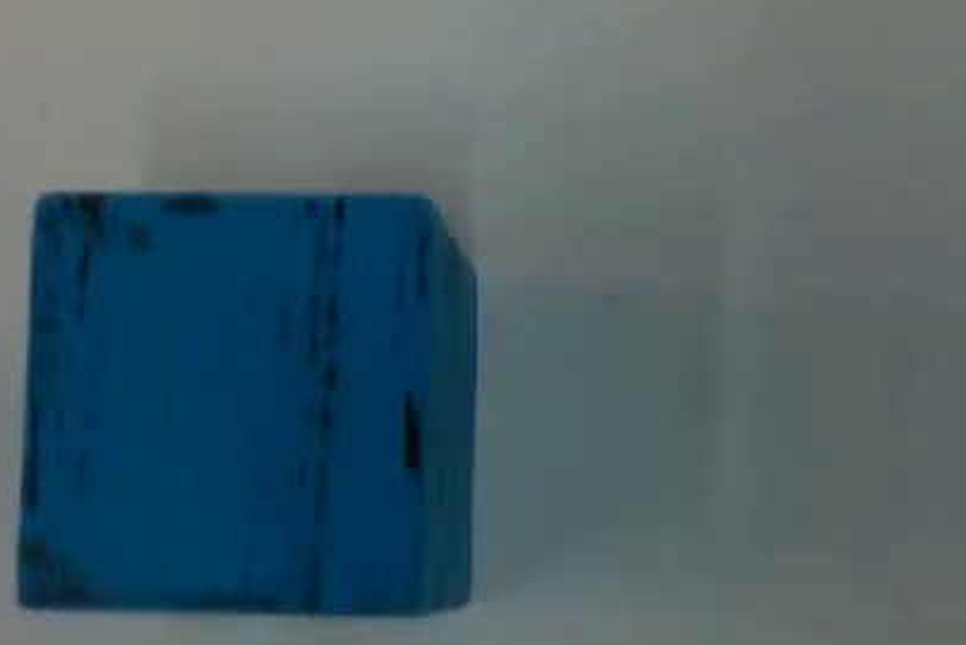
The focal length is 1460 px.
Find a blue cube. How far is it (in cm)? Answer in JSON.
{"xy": [245, 404], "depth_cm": 17.5}
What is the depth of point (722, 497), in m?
0.221
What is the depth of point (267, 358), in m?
0.175
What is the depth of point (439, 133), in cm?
22.7
